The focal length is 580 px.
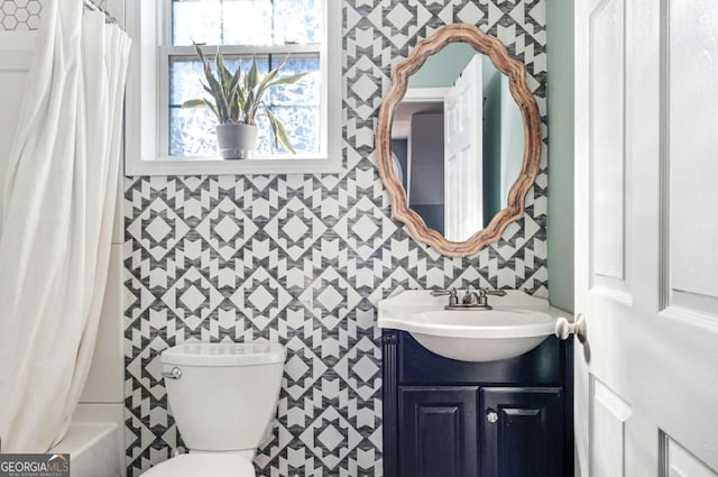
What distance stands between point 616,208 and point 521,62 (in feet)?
4.12

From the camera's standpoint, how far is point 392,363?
5.77 ft

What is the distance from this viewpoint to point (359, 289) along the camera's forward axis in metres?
2.21

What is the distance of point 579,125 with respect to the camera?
52.0 inches

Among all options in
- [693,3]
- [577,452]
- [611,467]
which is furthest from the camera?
[577,452]

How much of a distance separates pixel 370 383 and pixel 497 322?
1.79ft

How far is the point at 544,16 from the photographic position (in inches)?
85.9

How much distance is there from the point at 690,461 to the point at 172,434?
1904 mm

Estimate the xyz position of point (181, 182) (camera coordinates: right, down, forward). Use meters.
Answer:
(-0.68, -0.22, 2.24)

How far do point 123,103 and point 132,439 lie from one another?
1292 mm

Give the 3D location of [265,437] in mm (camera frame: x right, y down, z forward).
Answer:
(-335, 711, 2088)

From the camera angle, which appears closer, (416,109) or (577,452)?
(577,452)

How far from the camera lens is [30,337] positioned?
1.72 meters

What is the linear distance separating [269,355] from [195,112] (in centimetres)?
109

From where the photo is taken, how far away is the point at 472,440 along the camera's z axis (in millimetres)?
1713

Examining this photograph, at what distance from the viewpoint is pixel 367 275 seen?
2.21 m

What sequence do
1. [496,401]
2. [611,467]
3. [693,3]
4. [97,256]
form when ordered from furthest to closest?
[97,256]
[496,401]
[611,467]
[693,3]

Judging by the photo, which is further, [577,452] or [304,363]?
[304,363]

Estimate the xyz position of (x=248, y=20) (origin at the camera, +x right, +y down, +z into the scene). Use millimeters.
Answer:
(-464, -914, 2449)

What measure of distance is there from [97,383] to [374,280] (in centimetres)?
113

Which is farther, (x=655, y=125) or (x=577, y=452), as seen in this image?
(x=577, y=452)

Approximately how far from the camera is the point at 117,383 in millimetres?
2225

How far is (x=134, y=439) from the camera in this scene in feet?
7.36
